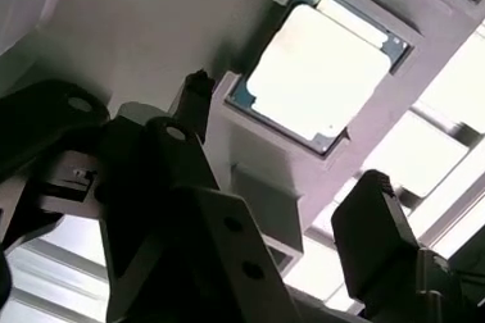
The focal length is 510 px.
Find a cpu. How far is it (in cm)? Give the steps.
Location: (320, 71)
Edges: (281, 130), (357, 12)
Span in the image = √((357 − 281)² + (130 − 12)²) = 140 px
Actual span ≈ 5.1 cm
Depth = focal length × actual span ÷ span in the image = 510 × 5.1 ÷ 140 = 18.6 cm
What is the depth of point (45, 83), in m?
0.111
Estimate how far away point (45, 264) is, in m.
0.268
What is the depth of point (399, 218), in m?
0.135
